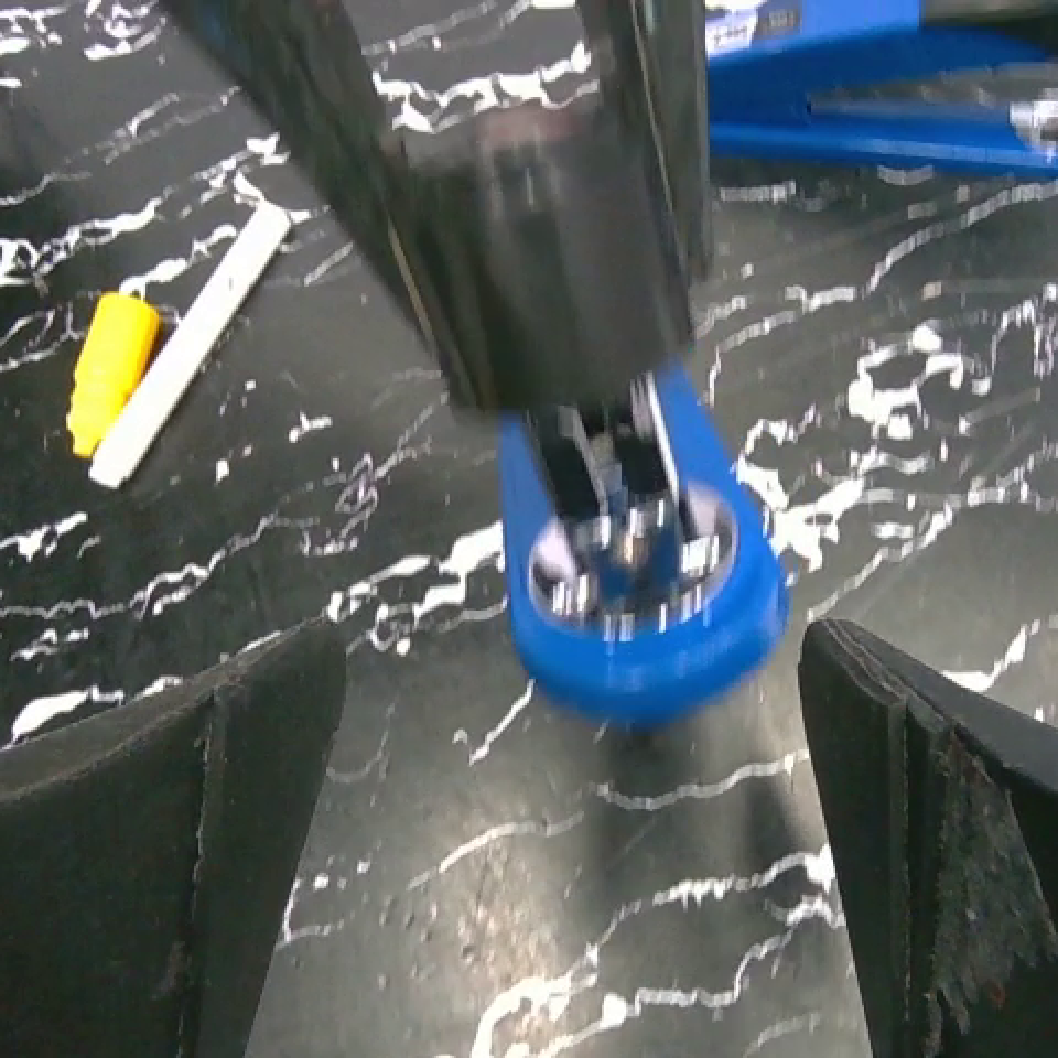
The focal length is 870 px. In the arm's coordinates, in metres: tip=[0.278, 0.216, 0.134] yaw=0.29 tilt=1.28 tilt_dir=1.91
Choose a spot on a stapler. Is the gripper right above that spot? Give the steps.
Stapler: at (790, 60)
Where the gripper would land: (571, 634)
Error right in the picture ~ 0.059 m
Error up in the picture ~ 0.216 m
Picture right, in the arm's axes = (cos(yaw), sin(yaw)) = (cos(0.29), sin(0.29)) = (0.958, 0.286)
Picture up, in the arm's axes = (-sin(yaw), cos(yaw)) = (-0.286, 0.958)
Move = error right * picture right + error up * picture up = 0.059 * (0.958, 0.286) + 0.216 * (-0.286, 0.958) = (-0.005, 0.224) m
Goal = tip + move = (0.278, 0.216) + (-0.005, 0.224) = (0.273, 0.440) m
Length of the move = sqrt((-0.005)**2 + 0.224**2) = 0.224 m
Lined up (within 0.02 m)? 0.224 >= 0.02, so no
